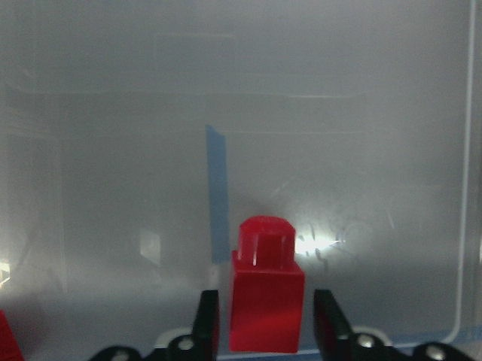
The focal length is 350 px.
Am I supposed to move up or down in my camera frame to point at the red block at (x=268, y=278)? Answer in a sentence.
The answer is up.
